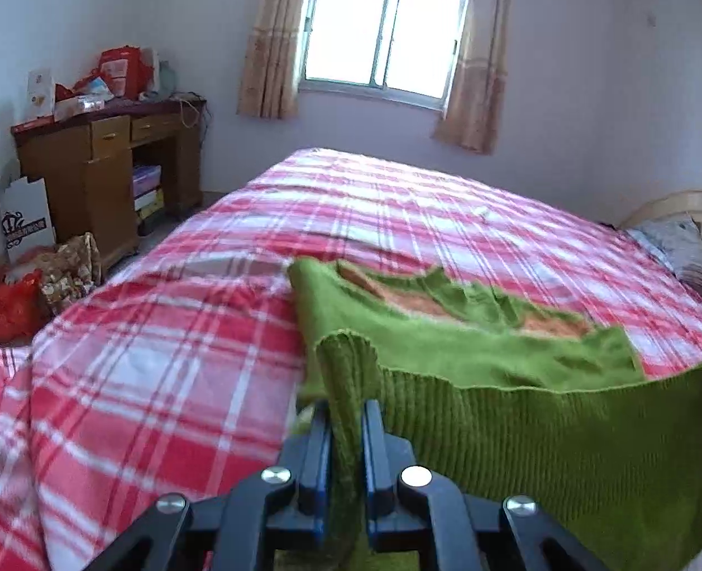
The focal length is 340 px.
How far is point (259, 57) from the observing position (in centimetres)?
164.6

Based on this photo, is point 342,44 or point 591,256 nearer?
point 591,256

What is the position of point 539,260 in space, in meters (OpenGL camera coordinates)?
(0.348, 0.054, -0.568)

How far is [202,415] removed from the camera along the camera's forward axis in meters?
0.18

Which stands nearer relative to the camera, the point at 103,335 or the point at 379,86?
the point at 103,335

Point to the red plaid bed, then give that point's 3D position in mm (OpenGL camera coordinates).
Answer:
(160, 366), at (-135, -54, -209)

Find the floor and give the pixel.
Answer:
[156,238]

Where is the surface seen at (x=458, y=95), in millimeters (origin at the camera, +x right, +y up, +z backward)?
(631, 1144, -1743)

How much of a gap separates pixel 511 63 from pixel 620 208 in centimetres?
116.8

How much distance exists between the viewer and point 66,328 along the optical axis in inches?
8.88

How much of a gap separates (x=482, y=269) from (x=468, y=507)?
18.13 inches

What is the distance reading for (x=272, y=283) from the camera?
1.051 ft

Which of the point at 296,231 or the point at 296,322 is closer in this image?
the point at 296,322

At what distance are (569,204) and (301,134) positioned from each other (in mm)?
1854

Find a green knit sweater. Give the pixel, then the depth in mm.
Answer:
[550, 445], 120 mm

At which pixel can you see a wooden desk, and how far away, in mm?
(104,165), 1091 mm

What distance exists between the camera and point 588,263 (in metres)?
0.66

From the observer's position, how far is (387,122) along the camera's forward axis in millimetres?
1923

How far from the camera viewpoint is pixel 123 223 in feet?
4.33

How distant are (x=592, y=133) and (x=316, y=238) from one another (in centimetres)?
235.4

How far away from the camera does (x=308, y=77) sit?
1.83 m
